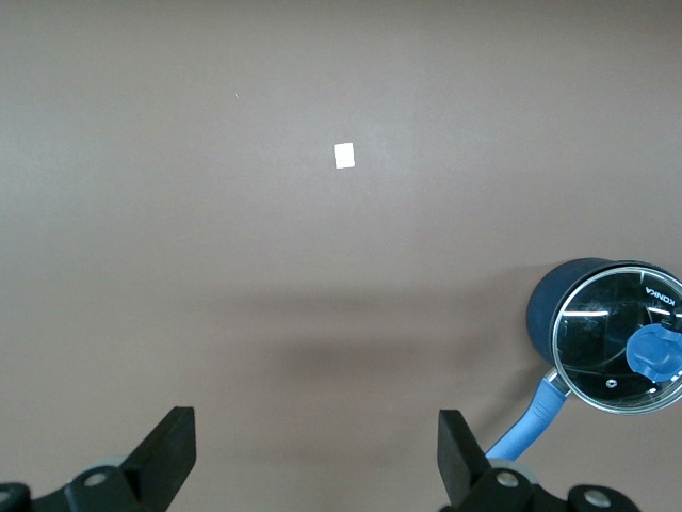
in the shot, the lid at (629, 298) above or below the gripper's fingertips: above
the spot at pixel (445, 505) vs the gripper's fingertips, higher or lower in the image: lower
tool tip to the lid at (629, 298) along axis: 29.5 cm
